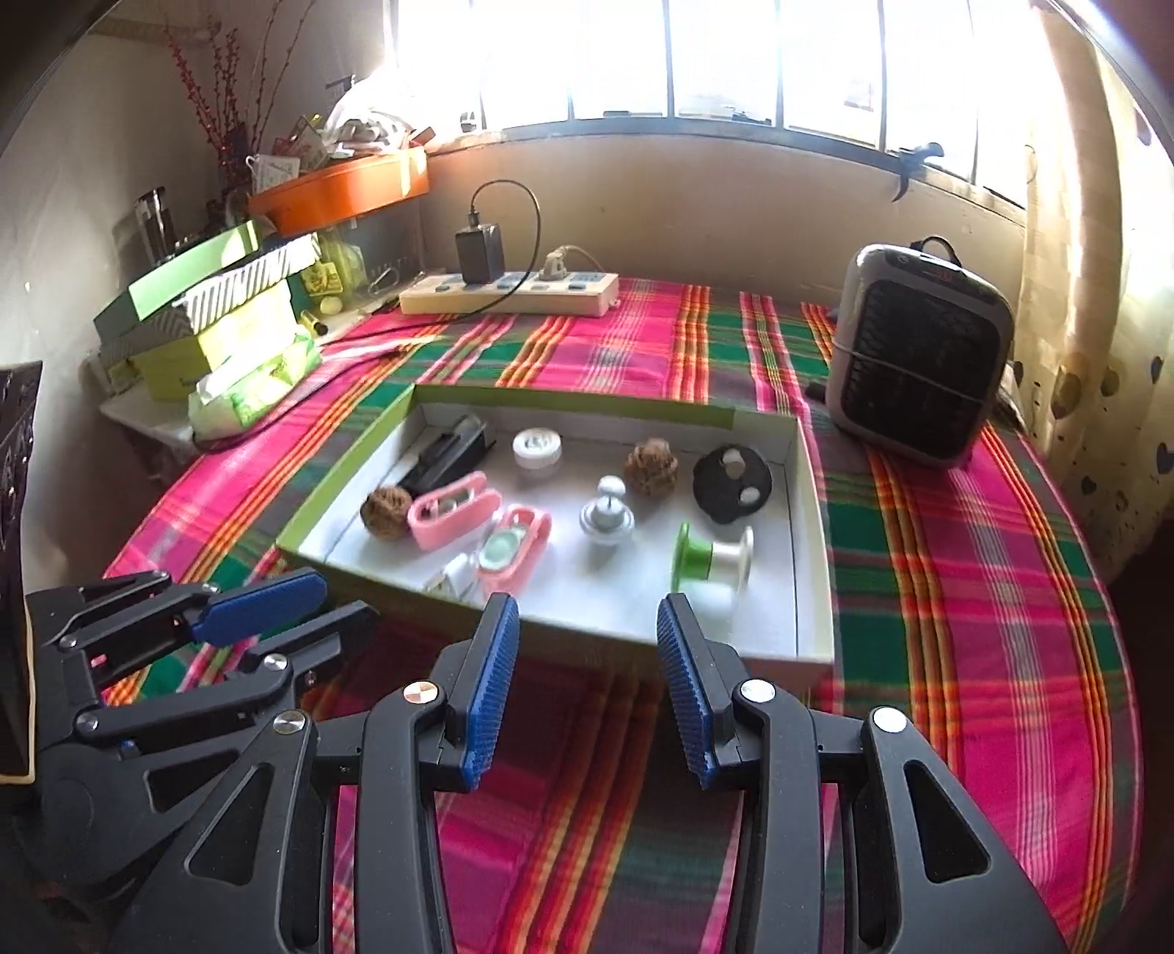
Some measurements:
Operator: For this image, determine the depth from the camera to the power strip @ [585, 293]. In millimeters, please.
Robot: Somewhere near 412 millimeters.
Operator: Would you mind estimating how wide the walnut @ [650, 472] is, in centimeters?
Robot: 2.6 centimeters, roughly.
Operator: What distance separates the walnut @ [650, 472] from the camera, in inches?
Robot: It's 8.6 inches away.
